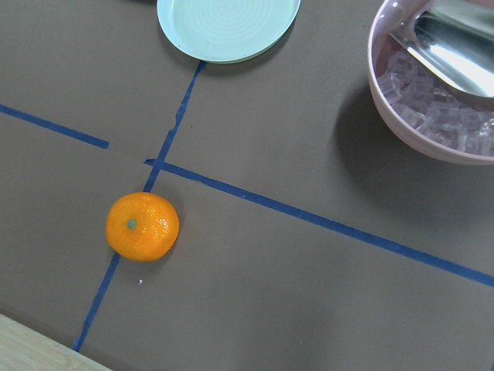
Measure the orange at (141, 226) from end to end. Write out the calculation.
Actual span ~ 7.3 cm
Edges: (106, 226), (178, 226)
Span in the image = 178 - 106 = 72 px
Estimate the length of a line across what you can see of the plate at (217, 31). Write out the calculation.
Actual span ~ 15.5 cm
Edges: (164, 31), (285, 31)
Span in the image = 285 - 164 = 121 px
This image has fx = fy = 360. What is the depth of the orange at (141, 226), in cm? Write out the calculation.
Depth = focal length * actual span / span in the image = 360 * 7.3 / 72 = 36.5 cm
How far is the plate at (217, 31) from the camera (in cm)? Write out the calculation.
Depth = focal length * actual span / span in the image = 360 * 15.5 / 121 = 46.1 cm
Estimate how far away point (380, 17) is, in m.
0.334
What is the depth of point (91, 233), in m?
0.422
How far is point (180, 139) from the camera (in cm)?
43.3
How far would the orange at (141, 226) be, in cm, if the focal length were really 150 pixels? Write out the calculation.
Depth = focal length * actual span / span in the image = 150 * 7.3 / 72 = 15.2 cm
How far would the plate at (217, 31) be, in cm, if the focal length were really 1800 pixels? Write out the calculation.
Depth = focal length * actual span / span in the image = 1800 * 15.5 / 121 = 230.6 cm
